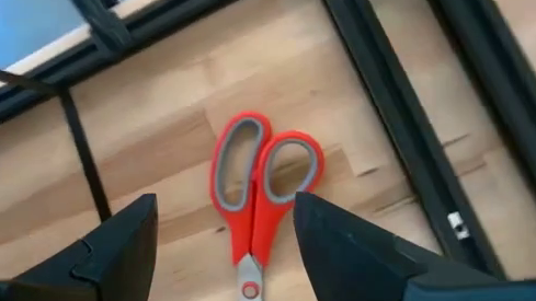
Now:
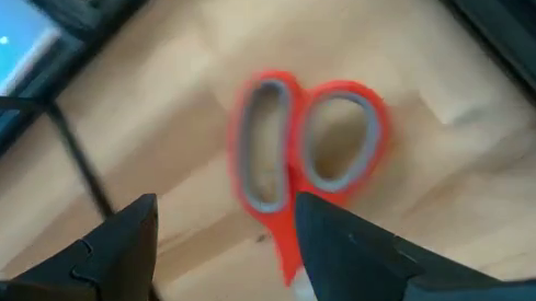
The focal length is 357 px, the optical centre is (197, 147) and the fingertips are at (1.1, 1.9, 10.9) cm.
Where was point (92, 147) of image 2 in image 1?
[92, 135]
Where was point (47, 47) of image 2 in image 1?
[76, 46]
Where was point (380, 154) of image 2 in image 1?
[314, 185]
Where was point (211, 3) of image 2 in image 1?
[219, 51]
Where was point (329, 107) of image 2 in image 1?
[287, 147]
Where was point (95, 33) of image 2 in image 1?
[123, 48]
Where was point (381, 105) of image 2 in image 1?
[321, 154]
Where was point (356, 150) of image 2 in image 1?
[300, 180]
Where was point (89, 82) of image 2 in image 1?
[106, 82]
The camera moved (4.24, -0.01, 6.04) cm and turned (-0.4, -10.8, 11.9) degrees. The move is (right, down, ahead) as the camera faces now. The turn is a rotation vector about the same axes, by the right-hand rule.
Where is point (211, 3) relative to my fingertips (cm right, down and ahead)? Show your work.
Match in image 1: (219, 51)
Lens distortion: small
With the camera's turn undone = (219, 51) rotated by (0.4, 10.8, -11.9) degrees = (266, 36)
Disparity in x = 266 - 211 = 55 px
Pixels from centre = 266 - 197 = 69 px
Depth = (focal length * move right - pixels from centre * move ahead) / disparity = (357 * 4.24 - 69 * 6.04) / 55 = (1513.68 - 416.76) / 55 = 1096.92 / 55 = 19.9 cm
Right of the camera = (x - centre x) * depth / focal length = (211 - 197) * 19.9 / 357 = 0.8 cm
Down from the camera = (y - centre y) * depth / focal length = (3 - 147) * 19.9 / 357 = -8.0 cm
From the fingertips = (right, down, depth) - fingertips = (0.8, -8.0, 19.9) - (1.1, 1.9, 10.9) = (-0.3, -9.9, 9.0) cm
Between the fingers? no
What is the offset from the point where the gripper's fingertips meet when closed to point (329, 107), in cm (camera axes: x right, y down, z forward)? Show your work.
Match in image 1: (287, 147)
Lens distortion: small
With the camera's turn undone = (287, 147) rotated by (0.4, 10.8, -11.9) degrees = (360, 117)
Disparity in x = 360 - 329 = 31 px
Pixels from centre = 360 - 197 = 163 px
Depth = (focal length * move right - pixels from centre * move ahead) / disparity = (357 * 4.24 - 163 * 6.04) / 31 = (1513.68 - 984.52) / 31 = 529.16 / 31 = 17.1 cm
Right of the camera = (x - centre x) * depth / focal length = (329 - 197) * 17.1 / 357 = 6.3 cm
Down from the camera = (y - centre y) * depth / focal length = (107 - 147) * 17.1 / 357 = -1.9 cm
From the fingertips = (right, down, depth) - fingertips = (6.3, -1.9, 17.1) - (1.1, 1.9, 10.9) = (5.2, -3.8, 6.2) cm
Between the fingers? no
